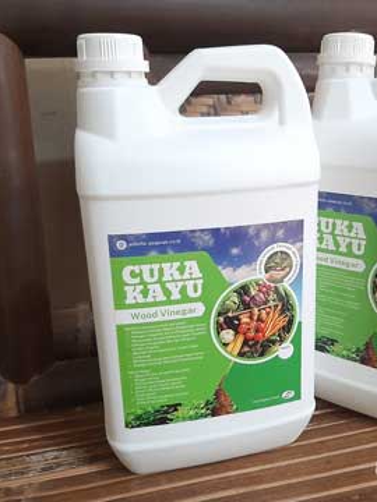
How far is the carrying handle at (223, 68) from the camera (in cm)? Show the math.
Opposite edges: (155, 88), (305, 89)
Real size ≈ 11.2 cm
Size in the image = √((305 - 155)² + (89 - 88)²) = 150 px
Focal length ≈ 520 px
Distance from the camera = focal length × real size / size in the image = 520 × 11.2 / 150 = 38.8 cm
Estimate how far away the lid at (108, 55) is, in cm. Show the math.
Opposite edges: (76, 60), (148, 61)
Real size ≈ 5.0 cm
Size in the image = √((148 - 76)² + (61 - 60)²) = 72 px
Distance from the camera = focal length × real size / size in the image = 520 × 5.0 / 72 = 36.1 cm
